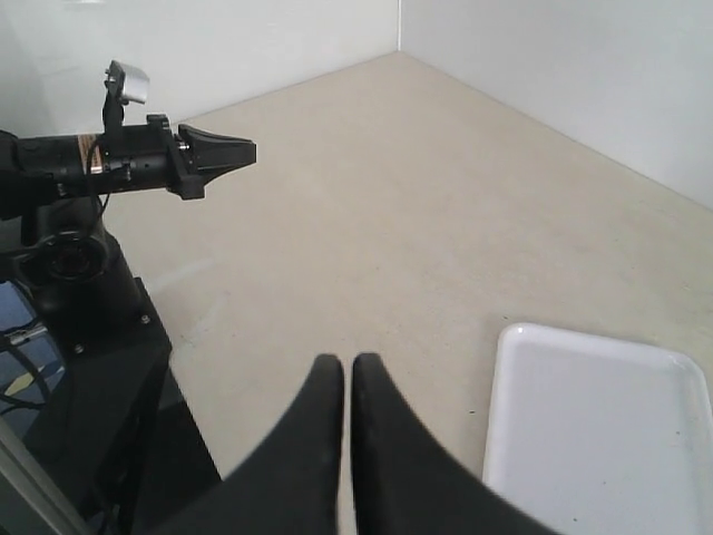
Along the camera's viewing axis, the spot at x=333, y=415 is 0.090 m out.
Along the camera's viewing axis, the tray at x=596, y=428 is 0.521 m out.
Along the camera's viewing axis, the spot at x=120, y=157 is 0.513 m out.
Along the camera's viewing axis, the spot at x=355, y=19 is 1.126 m out.
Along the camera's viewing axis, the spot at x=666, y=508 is 0.463 m out.
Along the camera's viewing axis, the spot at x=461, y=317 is 0.636 m out.
